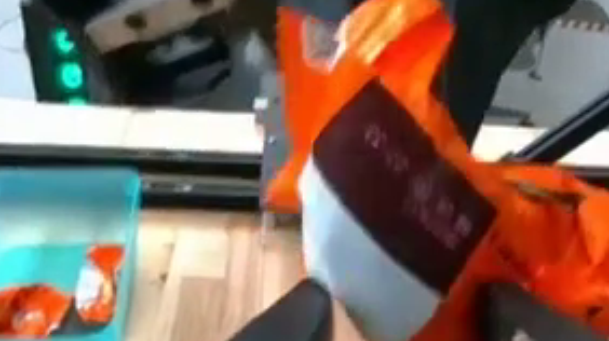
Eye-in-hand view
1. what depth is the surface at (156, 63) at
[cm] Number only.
21
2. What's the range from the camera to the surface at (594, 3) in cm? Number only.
386
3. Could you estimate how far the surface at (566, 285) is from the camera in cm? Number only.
11
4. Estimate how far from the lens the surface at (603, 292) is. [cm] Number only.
11
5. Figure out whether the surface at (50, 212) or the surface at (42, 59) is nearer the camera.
surface at (50, 212)
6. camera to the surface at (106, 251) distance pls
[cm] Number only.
57
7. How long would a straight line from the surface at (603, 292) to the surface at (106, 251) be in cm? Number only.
50
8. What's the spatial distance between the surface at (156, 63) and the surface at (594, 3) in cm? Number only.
412
